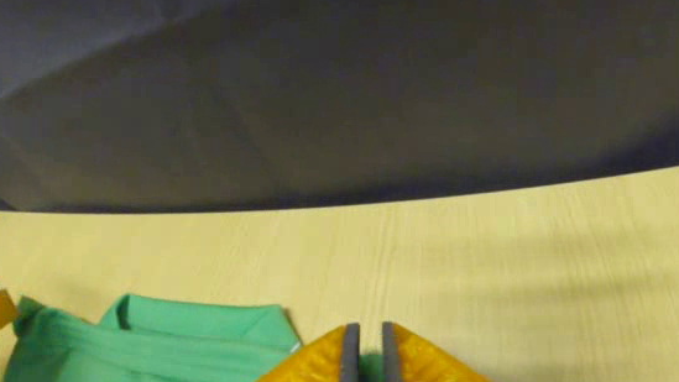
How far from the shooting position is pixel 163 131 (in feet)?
0.944

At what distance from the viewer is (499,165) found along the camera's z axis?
0.874 feet

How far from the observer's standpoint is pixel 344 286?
0.256 m

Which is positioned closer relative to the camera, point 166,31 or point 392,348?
point 392,348

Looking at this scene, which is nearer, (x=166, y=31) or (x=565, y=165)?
(x=166, y=31)

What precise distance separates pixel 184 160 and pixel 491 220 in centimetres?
24.4

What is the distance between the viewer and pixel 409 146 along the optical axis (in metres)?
0.265

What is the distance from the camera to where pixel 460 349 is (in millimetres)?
198

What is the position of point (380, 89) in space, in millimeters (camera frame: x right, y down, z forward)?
(24, -69, 231)

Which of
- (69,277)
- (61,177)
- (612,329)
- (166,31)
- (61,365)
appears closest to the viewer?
(612,329)

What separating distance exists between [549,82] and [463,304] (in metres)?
0.160

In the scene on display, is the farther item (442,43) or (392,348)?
(442,43)

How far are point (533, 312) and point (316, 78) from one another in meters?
0.204

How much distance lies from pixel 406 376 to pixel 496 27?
0.625 ft

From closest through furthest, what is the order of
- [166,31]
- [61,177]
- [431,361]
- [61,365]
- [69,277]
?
[431,361] < [166,31] < [61,365] < [69,277] < [61,177]

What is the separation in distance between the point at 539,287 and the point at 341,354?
15.0 cm

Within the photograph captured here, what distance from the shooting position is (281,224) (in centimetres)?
31.9

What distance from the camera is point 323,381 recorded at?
103 millimetres

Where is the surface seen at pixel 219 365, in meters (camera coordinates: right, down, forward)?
(-0.075, 0.124, 0.217)

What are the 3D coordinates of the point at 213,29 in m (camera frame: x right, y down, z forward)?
(-0.077, -0.108, 0.212)

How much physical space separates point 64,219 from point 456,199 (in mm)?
460

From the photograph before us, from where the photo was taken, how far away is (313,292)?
0.259 meters

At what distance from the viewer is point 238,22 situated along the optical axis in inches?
8.12
